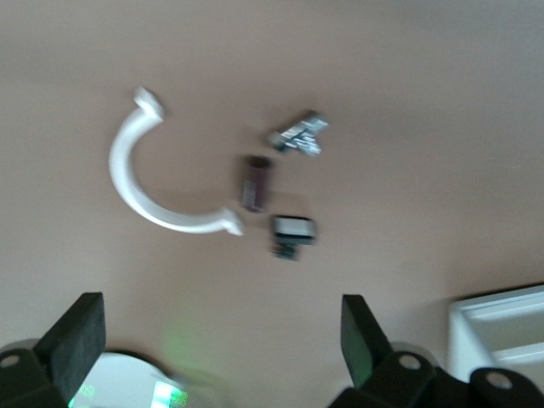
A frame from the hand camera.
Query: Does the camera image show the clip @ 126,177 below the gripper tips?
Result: no
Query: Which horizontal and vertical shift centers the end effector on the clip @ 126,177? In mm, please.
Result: 128 left, then 22 up
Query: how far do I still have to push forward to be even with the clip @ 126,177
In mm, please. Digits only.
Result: 293
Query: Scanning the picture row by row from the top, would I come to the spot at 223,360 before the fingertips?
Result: no
